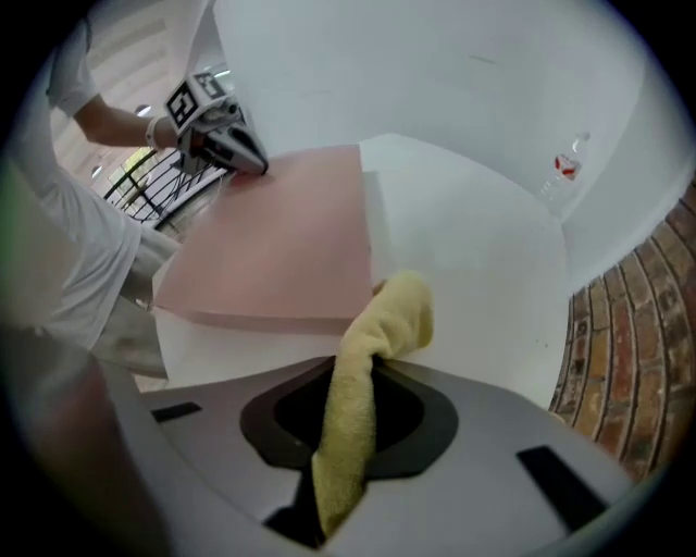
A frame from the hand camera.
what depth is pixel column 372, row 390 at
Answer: It's roughly 7.8 centimetres from the lens.
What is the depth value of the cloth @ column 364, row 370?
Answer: It's about 8.1 centimetres away.
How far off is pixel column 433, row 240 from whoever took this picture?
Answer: Somewhere near 21.1 centimetres.
